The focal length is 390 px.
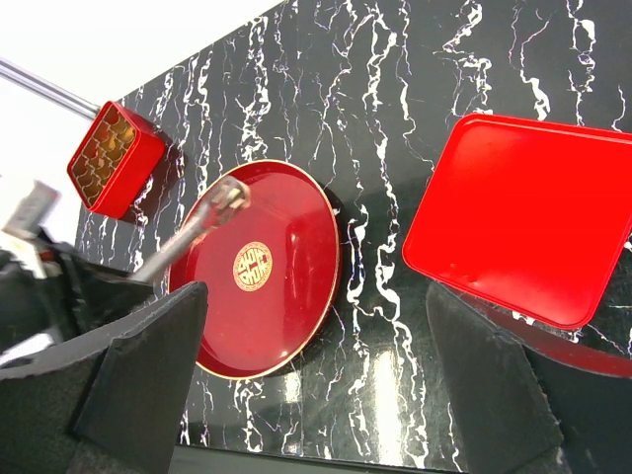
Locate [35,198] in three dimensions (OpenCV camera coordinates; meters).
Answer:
(-0.208, -0.031, 0.280)

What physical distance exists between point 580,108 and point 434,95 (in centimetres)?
15.4

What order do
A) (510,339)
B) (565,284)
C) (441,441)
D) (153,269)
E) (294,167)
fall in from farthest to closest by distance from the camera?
1. (294,167)
2. (153,269)
3. (441,441)
4. (565,284)
5. (510,339)

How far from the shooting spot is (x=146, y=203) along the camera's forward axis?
72.7 cm

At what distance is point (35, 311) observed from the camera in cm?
29.9

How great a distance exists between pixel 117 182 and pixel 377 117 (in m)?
0.501

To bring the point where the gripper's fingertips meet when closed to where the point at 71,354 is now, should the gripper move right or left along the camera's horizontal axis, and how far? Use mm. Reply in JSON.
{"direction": "left", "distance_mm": 51}

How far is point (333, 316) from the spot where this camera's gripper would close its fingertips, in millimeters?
326

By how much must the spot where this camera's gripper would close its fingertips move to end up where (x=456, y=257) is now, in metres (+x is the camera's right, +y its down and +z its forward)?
(0.145, -0.003, 0.255)

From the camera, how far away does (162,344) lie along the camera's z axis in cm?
10.7

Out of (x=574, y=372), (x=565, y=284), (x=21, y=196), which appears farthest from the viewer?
(x=565, y=284)

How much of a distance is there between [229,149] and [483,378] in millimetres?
604

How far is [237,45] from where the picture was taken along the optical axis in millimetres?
699

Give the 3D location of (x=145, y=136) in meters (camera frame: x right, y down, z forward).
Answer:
(-0.320, -0.192, 0.705)

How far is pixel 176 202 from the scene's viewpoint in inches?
26.78

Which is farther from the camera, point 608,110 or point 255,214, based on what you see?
point 255,214

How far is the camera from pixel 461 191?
0.418 metres

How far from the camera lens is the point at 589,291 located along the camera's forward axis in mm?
337

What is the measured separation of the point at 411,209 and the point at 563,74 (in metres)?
0.206

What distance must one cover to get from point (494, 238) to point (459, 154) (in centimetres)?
10.3

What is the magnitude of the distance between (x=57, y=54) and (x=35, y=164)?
0.783ft

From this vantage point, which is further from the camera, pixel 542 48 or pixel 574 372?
pixel 542 48

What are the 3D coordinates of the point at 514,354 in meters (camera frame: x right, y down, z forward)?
(0.042, 0.024, 0.083)

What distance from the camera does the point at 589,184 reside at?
1.172 ft

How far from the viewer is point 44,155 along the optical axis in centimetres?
86.4

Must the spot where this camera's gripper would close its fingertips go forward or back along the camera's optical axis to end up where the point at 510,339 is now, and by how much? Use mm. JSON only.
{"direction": "back", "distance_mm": 61}

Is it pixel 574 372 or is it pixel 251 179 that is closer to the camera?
pixel 574 372
